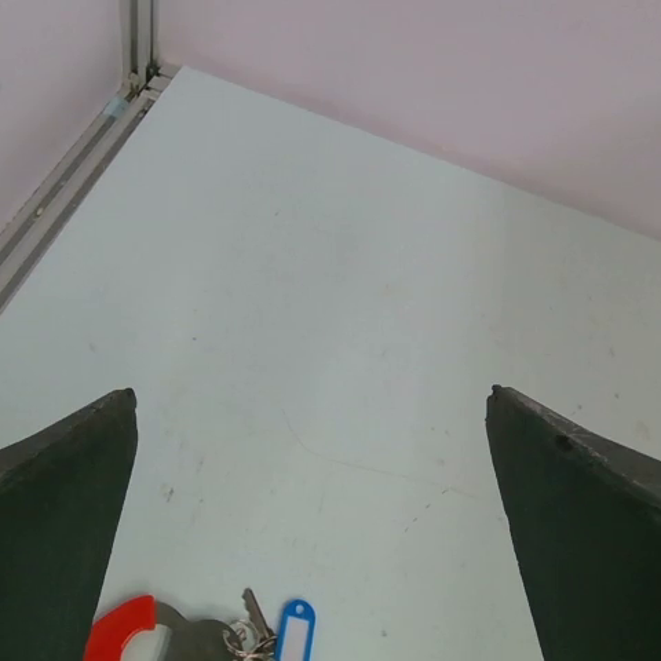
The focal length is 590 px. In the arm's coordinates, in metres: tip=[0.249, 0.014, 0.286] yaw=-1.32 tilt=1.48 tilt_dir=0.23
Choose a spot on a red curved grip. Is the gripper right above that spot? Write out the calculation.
Red curved grip: at (130, 620)
Where the gripper would land: (217, 609)
Gap right in the image: about -0.052 m
Gap up in the image: about -0.009 m
Image right, in the arm's axes = (cos(yaw), sin(yaw)) = (cos(-1.32), sin(-1.32)) = (0.248, -0.969)
Image up, in the arm's axes = (-sin(yaw), cos(yaw)) = (0.969, 0.248)
Move = gap right * image right + gap up * image up = -0.052 * (0.248, -0.969) + (-0.009) * (0.969, 0.248) = (-0.022, 0.048) m
Target = tip + move = (0.249, 0.014) + (-0.022, 0.048) = (0.227, 0.062) m
Length of the move = sqrt((-0.022)^2 + 0.048^2) = 0.053 m
Lined up (within 0.02 m)? 0.053 >= 0.02, so no
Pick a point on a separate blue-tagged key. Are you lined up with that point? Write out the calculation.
Separate blue-tagged key: at (295, 634)
Where the gripper would land: (217, 609)
Gap right in the image: about 0.051 m
Gap up in the image: about -0.012 m
Image right, in the arm's axes = (cos(yaw), sin(yaw)) = (cos(-1.32), sin(-1.32)) = (0.248, -0.969)
Image up, in the arm's axes = (-sin(yaw), cos(yaw)) = (0.969, 0.248)
Move = gap right * image right + gap up * image up = 0.051 * (0.248, -0.969) + (-0.012) * (0.969, 0.248) = (0.001, -0.052) m
Target = tip + move = (0.249, 0.014) + (0.001, -0.052) = (0.250, -0.038) m
Length of the move = sqrt(0.001^2 + (-0.052)^2) = 0.052 m
Lined up (within 0.02 m)? 0.052 >= 0.02, so no
